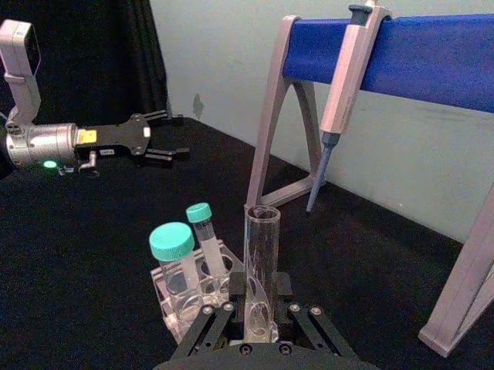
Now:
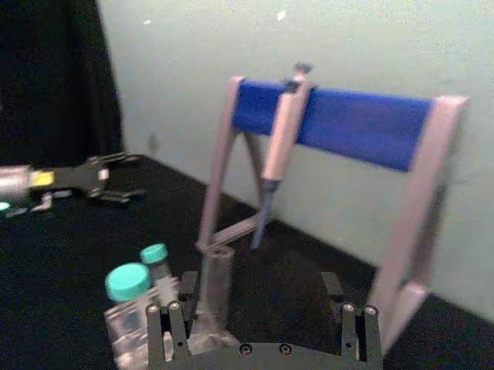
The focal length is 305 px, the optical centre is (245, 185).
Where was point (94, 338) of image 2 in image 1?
[141, 296]
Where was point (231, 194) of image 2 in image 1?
[281, 155]
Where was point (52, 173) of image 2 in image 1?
[96, 130]
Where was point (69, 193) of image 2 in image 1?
[115, 151]
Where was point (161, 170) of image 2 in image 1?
[206, 132]
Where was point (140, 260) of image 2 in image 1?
[184, 220]
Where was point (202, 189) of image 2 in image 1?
[249, 151]
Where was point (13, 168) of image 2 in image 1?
[58, 126]
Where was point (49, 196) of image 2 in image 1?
[95, 154]
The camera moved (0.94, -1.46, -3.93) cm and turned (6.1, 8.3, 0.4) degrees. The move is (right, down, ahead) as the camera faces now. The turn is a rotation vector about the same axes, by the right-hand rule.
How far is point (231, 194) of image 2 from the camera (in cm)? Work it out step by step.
In image 1: (281, 155)
Lens distortion: small
Without the rotation = (281, 155) rotated by (-6.1, -8.3, -0.4) degrees = (236, 188)
Shift in y = 188 − 194 = -6 px, too small to triangulate
Depth ≈ 70.4 cm
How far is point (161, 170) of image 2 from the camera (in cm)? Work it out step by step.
In image 1: (206, 132)
Lens distortion: small
Without the rotation = (206, 132) rotated by (-6.1, -8.3, -0.4) degrees = (160, 164)
Shift in y = 164 − 170 = -6 px, too small to triangulate
Depth ≈ 84.7 cm
